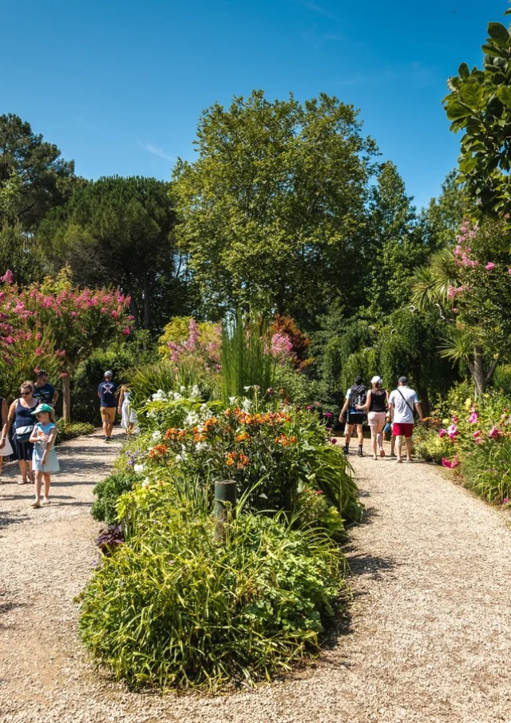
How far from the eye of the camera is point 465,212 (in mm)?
5742

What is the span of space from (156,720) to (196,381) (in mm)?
5986

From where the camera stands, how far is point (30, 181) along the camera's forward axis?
33250 millimetres

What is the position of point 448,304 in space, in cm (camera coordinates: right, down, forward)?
(460, -135, 1426)

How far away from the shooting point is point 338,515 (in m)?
5.84

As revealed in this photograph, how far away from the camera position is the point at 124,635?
135 inches

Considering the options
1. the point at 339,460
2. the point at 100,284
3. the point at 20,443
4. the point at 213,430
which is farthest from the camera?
the point at 100,284

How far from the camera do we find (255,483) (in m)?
5.10

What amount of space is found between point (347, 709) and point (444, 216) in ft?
91.8

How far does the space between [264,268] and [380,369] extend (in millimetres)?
8792

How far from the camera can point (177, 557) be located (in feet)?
12.5

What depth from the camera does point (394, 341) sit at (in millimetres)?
16125

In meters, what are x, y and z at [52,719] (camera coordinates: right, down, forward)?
(-1.00, 1.76, 2.94)

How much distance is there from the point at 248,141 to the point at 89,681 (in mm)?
23821

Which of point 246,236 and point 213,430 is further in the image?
point 246,236

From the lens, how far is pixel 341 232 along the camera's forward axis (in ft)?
78.4

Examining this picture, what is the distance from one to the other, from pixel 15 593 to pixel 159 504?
1253 mm

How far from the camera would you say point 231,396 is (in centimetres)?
730

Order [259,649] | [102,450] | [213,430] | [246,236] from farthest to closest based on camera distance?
[246,236] → [102,450] → [213,430] → [259,649]

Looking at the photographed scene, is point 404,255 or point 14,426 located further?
point 404,255

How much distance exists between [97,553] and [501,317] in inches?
319

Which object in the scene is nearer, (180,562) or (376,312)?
(180,562)

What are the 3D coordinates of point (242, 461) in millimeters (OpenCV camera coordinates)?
(-110, 834, 4988)
